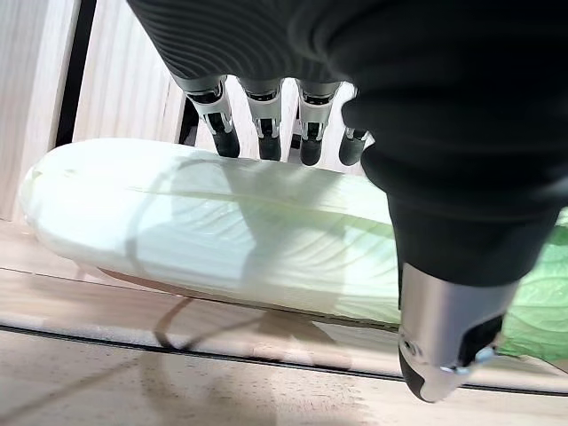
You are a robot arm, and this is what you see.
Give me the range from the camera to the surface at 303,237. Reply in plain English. About 11.8 centimetres.
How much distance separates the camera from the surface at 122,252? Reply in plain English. That's 11.6 centimetres.
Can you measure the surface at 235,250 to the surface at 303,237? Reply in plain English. 3.0 centimetres or so.
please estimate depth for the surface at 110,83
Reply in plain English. The surface at 110,83 sits about 18.9 centimetres away.
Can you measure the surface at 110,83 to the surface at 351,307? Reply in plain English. 21.0 centimetres or so.
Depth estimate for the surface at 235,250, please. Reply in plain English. Approximately 11.9 centimetres.
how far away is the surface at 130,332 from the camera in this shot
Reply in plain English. Looks like 10.5 centimetres.
